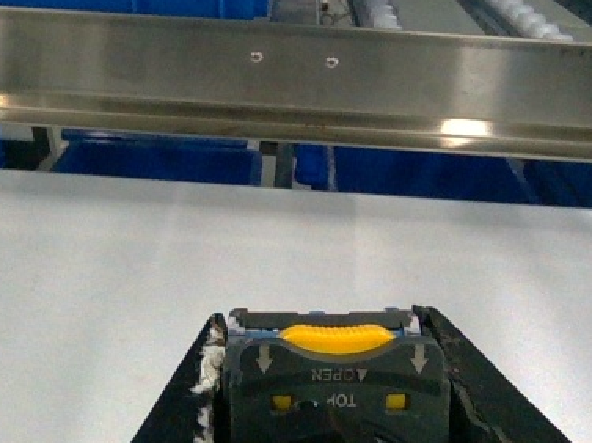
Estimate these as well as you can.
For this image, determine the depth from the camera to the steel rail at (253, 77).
0.490 m, roughly.

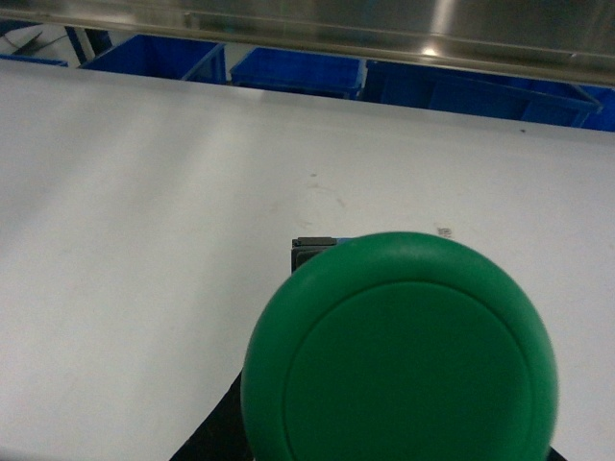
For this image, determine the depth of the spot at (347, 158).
0.471 m, roughly.

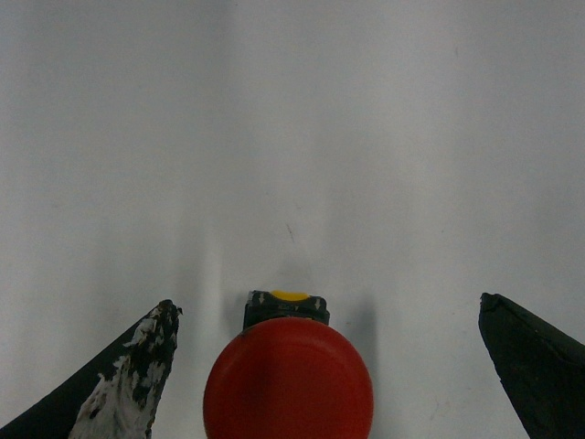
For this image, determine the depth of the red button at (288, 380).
0.084 m, roughly.

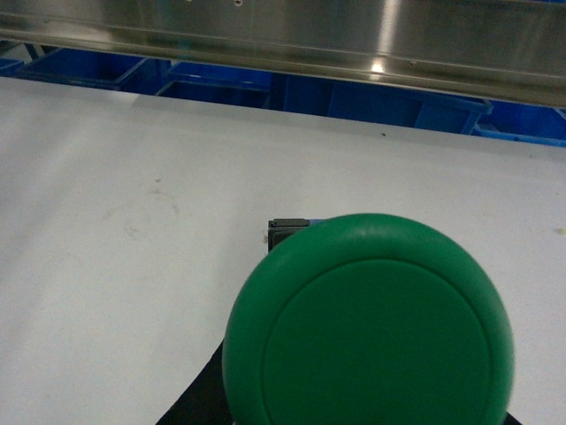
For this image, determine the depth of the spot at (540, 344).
0.318 m, roughly.

